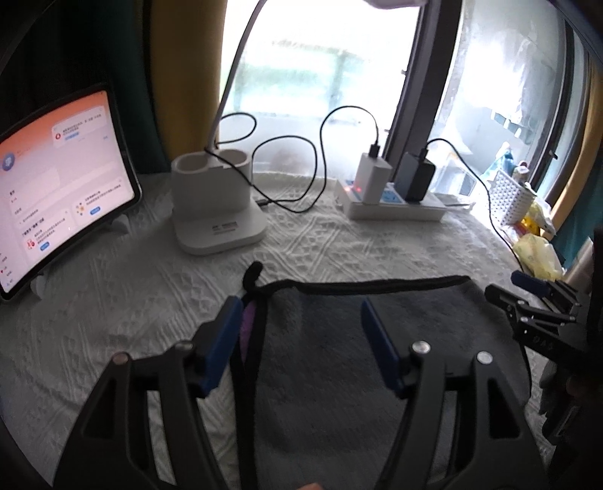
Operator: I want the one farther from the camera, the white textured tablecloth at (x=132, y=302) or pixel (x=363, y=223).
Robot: Pixel (x=363, y=223)
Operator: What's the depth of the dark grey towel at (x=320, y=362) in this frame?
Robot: 15.2 centimeters
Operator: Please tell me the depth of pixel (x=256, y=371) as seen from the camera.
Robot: 13.7 centimeters
